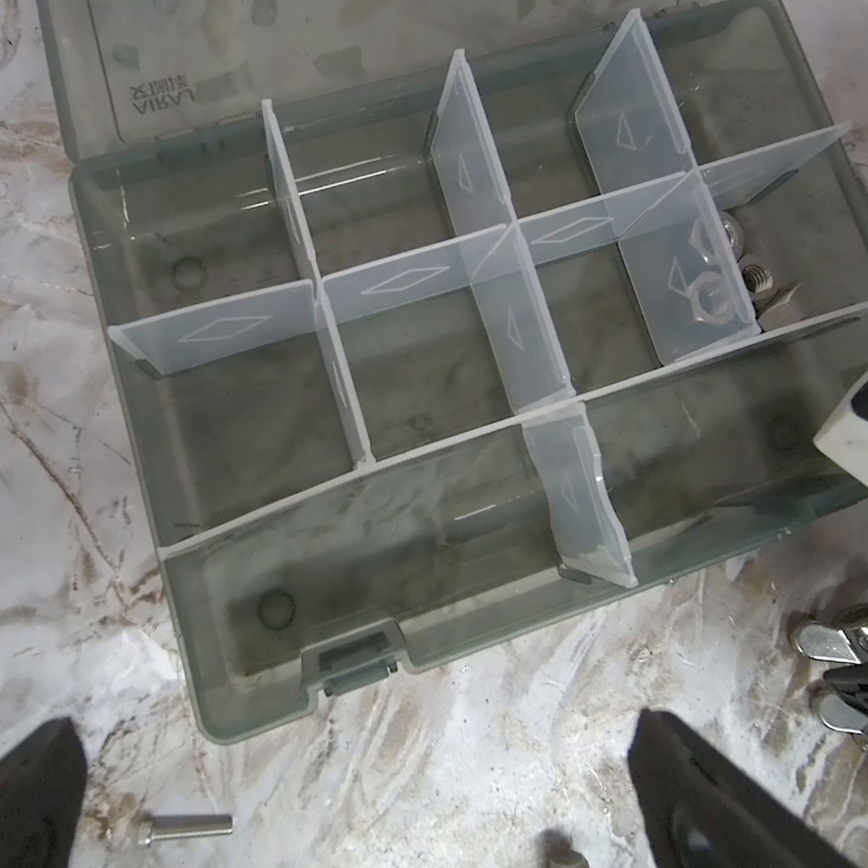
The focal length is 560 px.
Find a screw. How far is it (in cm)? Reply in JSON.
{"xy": [159, 828], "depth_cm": 21.8}
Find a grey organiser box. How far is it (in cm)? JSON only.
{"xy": [467, 404], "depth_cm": 25.1}
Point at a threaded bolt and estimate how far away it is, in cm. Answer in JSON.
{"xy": [567, 866], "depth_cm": 21.5}
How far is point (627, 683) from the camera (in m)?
0.239
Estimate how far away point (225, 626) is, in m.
0.229
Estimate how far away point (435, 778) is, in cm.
22.8
